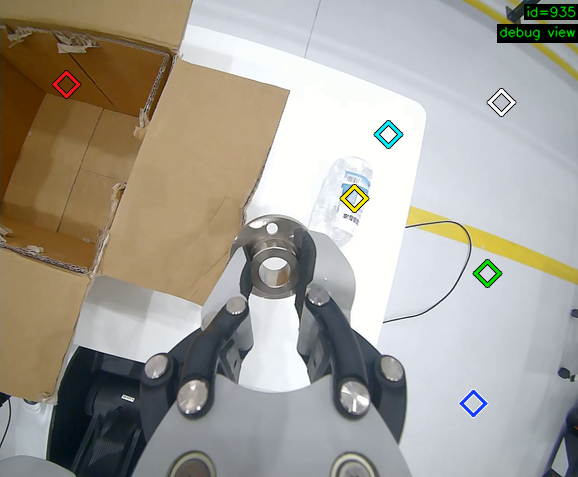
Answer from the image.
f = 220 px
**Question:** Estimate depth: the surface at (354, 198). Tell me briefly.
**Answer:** I'd say 0.332 m.

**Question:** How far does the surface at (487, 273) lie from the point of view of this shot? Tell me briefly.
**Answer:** Roughly 1.090 m.

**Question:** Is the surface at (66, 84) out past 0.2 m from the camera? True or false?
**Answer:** True.

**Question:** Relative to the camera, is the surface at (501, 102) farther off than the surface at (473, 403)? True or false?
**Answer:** True.

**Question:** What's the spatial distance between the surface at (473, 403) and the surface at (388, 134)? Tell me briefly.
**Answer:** approx 1.418 m

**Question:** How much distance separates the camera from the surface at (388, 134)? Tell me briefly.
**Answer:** The surface at (388, 134) sits about 0.421 m away.

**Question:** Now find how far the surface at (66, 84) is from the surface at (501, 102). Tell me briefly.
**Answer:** Estimated: 2.064 m.

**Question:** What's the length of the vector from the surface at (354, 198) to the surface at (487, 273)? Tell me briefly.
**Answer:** It comes to 1.250 m.

